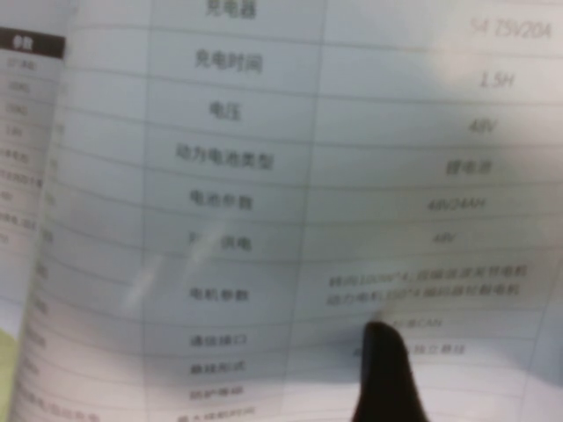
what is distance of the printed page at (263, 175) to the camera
11.5 centimeters
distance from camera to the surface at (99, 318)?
12.8 centimeters
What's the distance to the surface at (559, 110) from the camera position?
11.1 centimeters
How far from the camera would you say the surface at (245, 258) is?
12.1 centimeters
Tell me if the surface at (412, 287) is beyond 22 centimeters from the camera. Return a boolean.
False
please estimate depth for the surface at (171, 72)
11.2 centimeters
